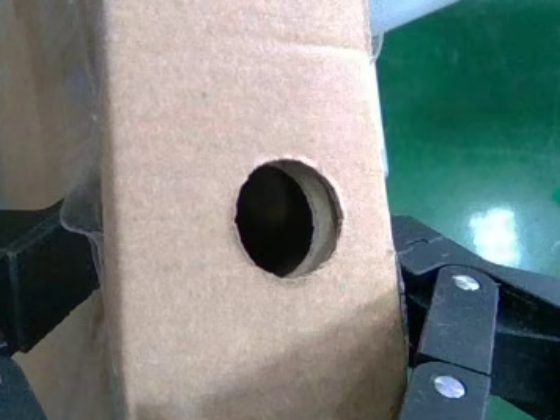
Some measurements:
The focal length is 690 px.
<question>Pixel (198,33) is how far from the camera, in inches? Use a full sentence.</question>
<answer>Along the camera's viewing axis, pixel (198,33) is 4.3 inches out.</answer>
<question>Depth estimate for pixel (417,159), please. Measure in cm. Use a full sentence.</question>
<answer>From the lens, pixel (417,159) is about 141.6 centimeters away.</answer>
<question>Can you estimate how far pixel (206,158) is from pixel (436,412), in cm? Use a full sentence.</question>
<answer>The distance from pixel (436,412) to pixel (206,158) is 4.8 centimeters.</answer>
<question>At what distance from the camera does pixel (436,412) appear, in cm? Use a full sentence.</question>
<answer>The depth of pixel (436,412) is 9.1 centimeters.</answer>
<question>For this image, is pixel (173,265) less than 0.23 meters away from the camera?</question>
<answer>yes</answer>
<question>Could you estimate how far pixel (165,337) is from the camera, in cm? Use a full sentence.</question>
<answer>The estimated depth of pixel (165,337) from the camera is 10.3 centimeters.</answer>
